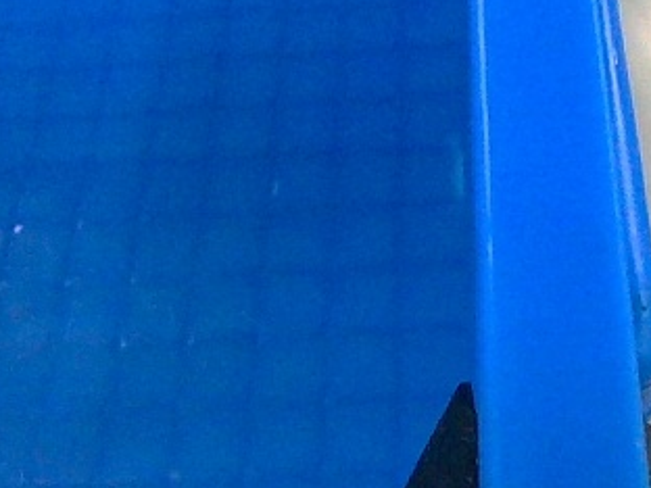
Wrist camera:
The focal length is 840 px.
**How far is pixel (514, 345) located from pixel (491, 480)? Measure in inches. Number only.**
0.5

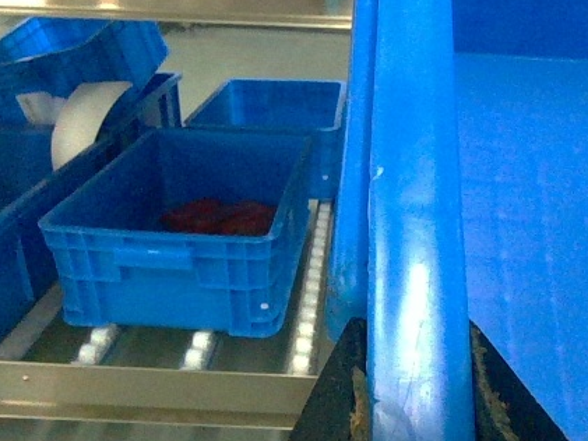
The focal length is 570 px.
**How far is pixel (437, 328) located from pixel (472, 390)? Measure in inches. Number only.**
0.4

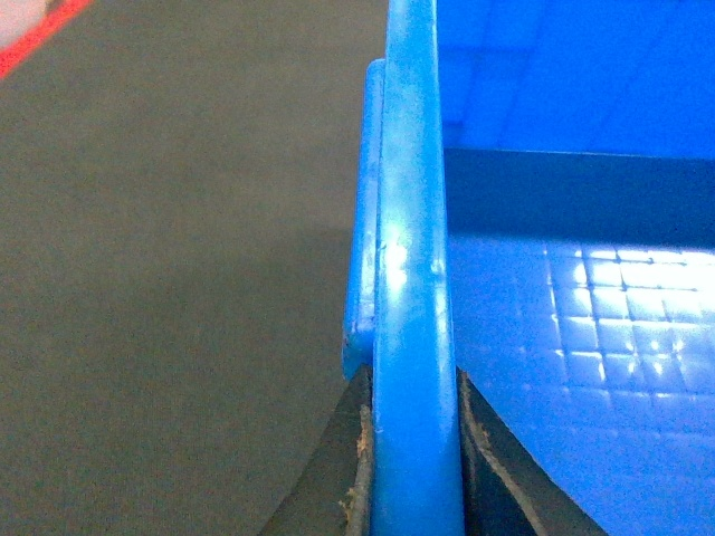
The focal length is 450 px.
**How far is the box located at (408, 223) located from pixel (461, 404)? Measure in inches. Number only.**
1.7

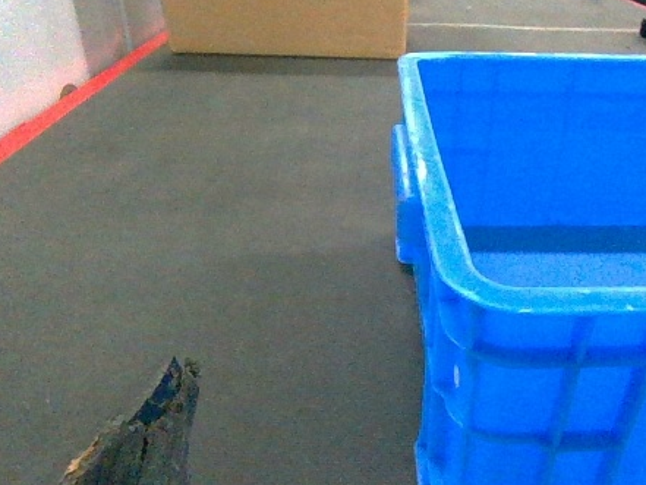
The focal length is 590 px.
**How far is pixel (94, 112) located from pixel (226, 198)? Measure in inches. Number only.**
14.5

